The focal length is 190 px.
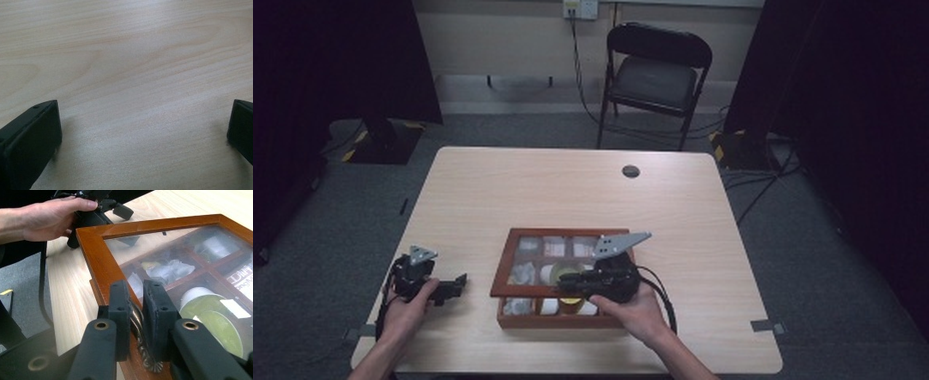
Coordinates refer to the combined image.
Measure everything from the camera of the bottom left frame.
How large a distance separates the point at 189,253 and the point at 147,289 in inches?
5.82

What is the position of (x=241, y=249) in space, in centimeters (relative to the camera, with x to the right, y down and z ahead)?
(14.1, -4.4, 23.4)

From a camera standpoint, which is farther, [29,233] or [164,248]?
[29,233]

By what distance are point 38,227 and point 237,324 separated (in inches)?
12.25

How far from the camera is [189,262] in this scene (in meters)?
0.22

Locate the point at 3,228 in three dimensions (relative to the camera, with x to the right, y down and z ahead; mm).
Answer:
(-202, -94, 296)

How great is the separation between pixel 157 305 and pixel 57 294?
0.898ft

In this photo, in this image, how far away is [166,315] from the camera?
3.11 inches

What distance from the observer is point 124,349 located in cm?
8.3

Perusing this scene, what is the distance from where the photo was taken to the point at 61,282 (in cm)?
33.7

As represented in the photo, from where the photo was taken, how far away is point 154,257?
21.6 cm

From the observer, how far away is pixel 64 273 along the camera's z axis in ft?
1.16

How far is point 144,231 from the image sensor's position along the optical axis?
0.804 ft

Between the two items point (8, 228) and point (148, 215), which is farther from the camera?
point (148, 215)

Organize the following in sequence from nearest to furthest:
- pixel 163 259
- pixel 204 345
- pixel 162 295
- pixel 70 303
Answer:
1. pixel 204 345
2. pixel 162 295
3. pixel 163 259
4. pixel 70 303

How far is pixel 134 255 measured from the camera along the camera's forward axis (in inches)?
8.38

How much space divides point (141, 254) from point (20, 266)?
1.78m

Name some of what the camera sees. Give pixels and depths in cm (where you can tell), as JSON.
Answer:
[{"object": "glass lid", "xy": [211, 280]}, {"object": "wooden box", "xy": [105, 262], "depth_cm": 18.6}, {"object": "metal clasp", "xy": [142, 346], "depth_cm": 9.6}]
